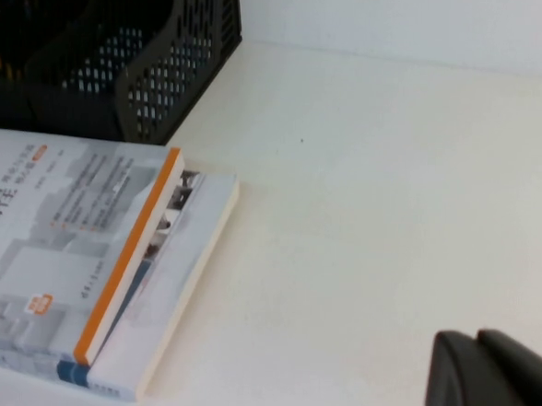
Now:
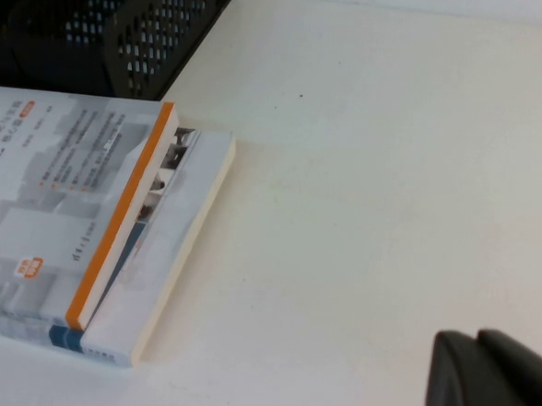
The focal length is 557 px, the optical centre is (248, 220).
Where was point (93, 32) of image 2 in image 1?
[104, 79]
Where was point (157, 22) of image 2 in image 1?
[165, 70]
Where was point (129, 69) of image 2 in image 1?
[138, 114]
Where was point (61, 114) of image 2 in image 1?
[72, 158]
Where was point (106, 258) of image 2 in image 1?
[113, 295]
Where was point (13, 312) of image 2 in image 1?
[22, 347]
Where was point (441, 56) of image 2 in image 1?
[435, 104]
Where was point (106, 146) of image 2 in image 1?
[115, 189]
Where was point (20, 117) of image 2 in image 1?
[33, 160]
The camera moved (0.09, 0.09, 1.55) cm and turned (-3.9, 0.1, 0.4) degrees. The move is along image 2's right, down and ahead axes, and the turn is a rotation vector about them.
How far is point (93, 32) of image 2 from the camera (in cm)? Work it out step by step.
In image 1: (104, 79)
Lens distortion: small
With the camera's turn undone = (104, 79) rotated by (3.9, -0.1, -0.4) degrees = (99, 39)
Parallax in y = 39 - 32 = 7 px, too small to triangulate
Depth by eye ≈ 55.7 cm
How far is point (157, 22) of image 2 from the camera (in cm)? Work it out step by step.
In image 1: (165, 70)
Lens distortion: small
With the camera's turn undone = (165, 70) rotated by (3.9, -0.1, -0.4) degrees = (161, 29)
Parallax in y = 29 - 22 = 7 px, too small to triangulate
Depth by eye ≈ 47.1 cm
